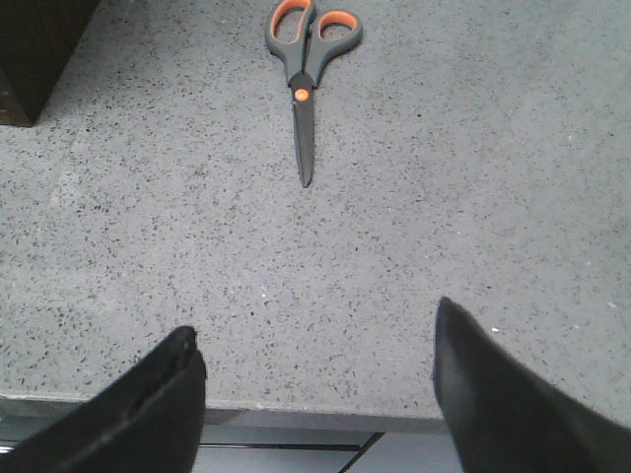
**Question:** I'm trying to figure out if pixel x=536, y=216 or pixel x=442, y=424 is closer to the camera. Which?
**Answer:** Pixel x=442, y=424.

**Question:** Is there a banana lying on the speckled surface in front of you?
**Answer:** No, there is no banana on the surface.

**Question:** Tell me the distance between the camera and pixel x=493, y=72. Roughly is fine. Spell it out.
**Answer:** Sixteen inches.

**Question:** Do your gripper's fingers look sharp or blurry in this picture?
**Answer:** The gripper's fingers look blurry.

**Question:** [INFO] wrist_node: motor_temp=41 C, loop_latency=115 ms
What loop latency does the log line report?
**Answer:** 115 ms

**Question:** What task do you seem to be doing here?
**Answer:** I may be about to pick up the scissors, as my open gripper is facing them.

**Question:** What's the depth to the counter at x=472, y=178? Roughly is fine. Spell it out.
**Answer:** Thirteen inches.

